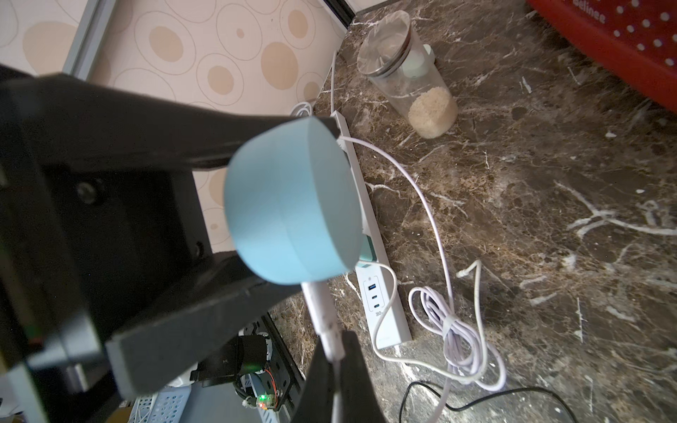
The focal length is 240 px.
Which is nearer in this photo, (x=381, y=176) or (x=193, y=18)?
(x=381, y=176)

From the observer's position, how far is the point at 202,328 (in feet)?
0.240

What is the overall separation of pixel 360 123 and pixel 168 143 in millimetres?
458

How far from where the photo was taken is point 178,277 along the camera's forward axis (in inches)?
4.12

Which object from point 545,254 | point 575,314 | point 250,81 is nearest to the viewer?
point 575,314

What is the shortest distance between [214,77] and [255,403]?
2.180 ft

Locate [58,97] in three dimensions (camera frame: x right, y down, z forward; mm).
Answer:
(-69, -26, 58)

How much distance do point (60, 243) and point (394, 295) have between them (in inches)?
12.14

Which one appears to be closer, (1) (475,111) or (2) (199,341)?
(2) (199,341)

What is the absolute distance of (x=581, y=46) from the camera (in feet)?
0.809

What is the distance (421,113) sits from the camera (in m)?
0.317

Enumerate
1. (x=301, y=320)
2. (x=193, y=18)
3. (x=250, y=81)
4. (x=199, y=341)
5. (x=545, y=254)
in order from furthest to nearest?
(x=250, y=81) > (x=193, y=18) > (x=301, y=320) > (x=545, y=254) > (x=199, y=341)

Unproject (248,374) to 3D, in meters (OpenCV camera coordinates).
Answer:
(-0.186, 0.319, 0.493)

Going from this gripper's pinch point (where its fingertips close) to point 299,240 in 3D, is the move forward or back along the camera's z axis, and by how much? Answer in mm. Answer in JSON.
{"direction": "back", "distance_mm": 45}

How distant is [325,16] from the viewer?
66.0cm

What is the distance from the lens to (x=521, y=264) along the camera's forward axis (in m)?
0.249

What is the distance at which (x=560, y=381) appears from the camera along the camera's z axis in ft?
0.684

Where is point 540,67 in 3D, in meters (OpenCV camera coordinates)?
(0.247, -0.161, 0.287)

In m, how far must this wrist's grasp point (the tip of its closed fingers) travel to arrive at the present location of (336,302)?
0.330

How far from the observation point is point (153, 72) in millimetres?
492

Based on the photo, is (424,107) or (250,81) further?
(250,81)

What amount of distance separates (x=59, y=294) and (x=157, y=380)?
0.034m

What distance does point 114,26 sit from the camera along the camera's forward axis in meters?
0.440

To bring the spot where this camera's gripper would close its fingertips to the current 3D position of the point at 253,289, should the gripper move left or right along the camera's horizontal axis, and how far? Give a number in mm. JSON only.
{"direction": "left", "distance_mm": 28}

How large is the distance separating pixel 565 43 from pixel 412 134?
0.195 m

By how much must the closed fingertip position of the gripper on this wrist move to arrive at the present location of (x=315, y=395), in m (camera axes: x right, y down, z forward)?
(-0.007, -0.004, -0.032)
